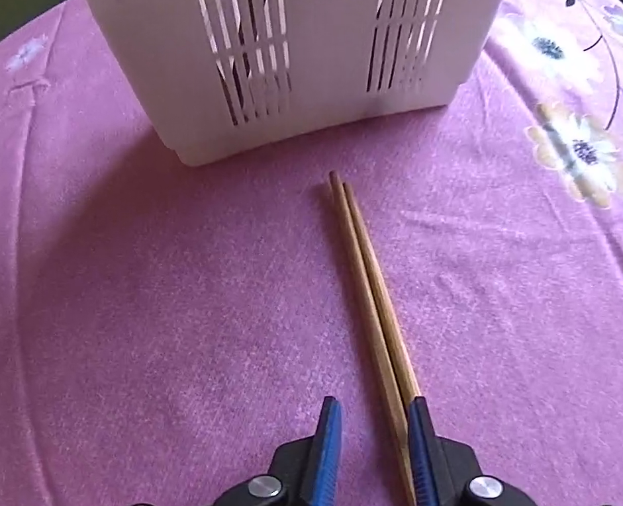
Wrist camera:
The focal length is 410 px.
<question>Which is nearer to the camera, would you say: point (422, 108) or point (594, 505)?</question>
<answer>Point (594, 505)</answer>
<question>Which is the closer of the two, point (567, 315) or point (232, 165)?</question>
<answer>Point (567, 315)</answer>
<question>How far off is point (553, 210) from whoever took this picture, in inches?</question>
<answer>6.2 inches</answer>
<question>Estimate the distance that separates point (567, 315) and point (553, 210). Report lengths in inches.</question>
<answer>1.9 inches</answer>
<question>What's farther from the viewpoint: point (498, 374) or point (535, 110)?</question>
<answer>Point (535, 110)</answer>
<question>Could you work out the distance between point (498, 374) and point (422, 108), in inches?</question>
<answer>4.9 inches</answer>
